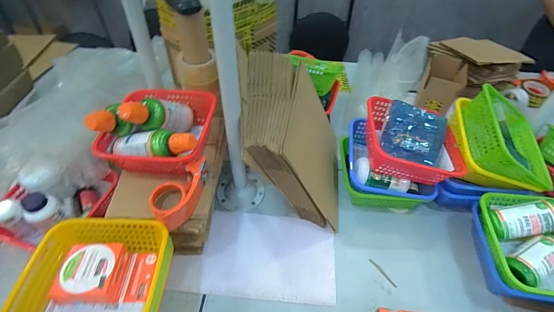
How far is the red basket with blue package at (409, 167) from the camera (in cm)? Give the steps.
Edges: (365, 135), (464, 160)
Actual size ≈ 25.3 cm
Size in the image = √((464 − 365)² + (160 − 135)²) = 102 px
Focal length ≈ 310 px
Depth = focal length × actual size / size in the image = 310 × 25.3 / 102 = 76.9 cm
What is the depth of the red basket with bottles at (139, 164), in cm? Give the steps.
Edges: (97, 135), (209, 134)
Actual size ≈ 24.9 cm
Size in the image = √((209 − 97)² + (135 − 134)²) = 112 px
Depth = focal length × actual size / size in the image = 310 × 24.9 / 112 = 68.9 cm
